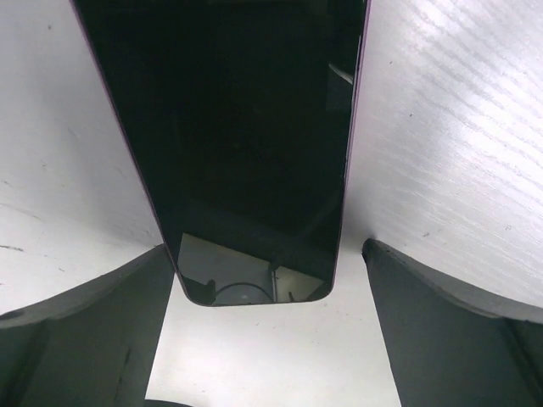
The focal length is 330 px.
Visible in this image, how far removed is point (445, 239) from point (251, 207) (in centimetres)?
8.8

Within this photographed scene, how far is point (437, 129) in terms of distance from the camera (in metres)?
0.11

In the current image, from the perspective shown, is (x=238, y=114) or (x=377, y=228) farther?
(x=377, y=228)

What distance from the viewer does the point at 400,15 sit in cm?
8.6

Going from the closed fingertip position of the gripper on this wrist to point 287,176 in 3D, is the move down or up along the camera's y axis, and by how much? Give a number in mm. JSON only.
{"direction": "up", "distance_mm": 29}

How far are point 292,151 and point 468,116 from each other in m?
0.06

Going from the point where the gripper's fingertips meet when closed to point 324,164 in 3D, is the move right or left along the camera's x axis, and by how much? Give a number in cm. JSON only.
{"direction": "right", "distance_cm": 1.9}

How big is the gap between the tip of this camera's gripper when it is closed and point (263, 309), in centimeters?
5.8

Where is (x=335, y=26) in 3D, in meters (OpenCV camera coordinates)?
(0.016, -0.047, 0.086)

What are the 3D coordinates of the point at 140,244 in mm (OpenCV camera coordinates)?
(-61, 17, 153)

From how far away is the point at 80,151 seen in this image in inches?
4.62

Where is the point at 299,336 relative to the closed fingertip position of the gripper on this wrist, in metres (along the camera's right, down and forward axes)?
(0.019, 0.065, 0.064)

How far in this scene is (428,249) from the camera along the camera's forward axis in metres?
0.15

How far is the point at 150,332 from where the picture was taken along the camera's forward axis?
0.12 metres

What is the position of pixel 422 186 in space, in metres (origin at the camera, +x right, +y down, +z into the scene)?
(0.057, -0.008, 0.125)

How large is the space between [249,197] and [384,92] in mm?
57

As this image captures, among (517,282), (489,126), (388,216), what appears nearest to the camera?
(489,126)

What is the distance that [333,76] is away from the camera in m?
0.09

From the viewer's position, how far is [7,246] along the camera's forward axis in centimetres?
15.4

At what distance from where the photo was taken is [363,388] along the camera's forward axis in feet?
0.92

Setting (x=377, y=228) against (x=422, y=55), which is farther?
(x=377, y=228)

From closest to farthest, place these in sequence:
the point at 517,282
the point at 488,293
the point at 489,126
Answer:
1. the point at 488,293
2. the point at 489,126
3. the point at 517,282

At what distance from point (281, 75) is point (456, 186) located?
0.08m

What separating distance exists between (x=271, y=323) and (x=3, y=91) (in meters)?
0.17

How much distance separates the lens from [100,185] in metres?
0.13

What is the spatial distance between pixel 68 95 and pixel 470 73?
4.82 inches

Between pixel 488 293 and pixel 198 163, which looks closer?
pixel 488 293
